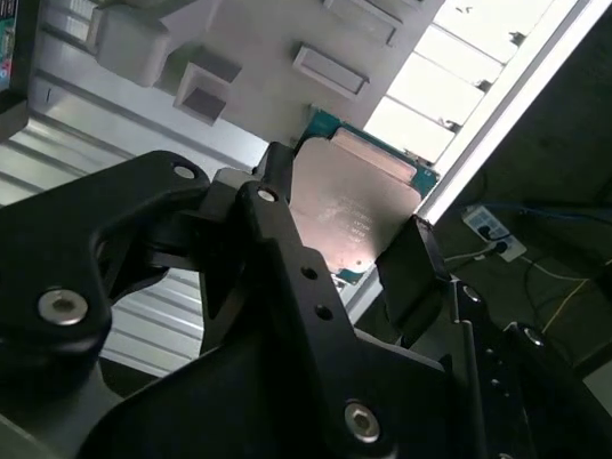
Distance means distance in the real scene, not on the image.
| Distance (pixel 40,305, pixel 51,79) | 15.2 in. |
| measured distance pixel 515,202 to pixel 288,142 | 44.3 in. |
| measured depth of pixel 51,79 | 14.8 in. |
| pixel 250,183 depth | 4.4 in. |
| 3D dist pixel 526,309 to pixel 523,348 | 65.6 in. |
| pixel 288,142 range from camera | 15.2 in. |
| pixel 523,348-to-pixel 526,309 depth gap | 58.0 in. |
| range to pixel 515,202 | 51.7 in. |
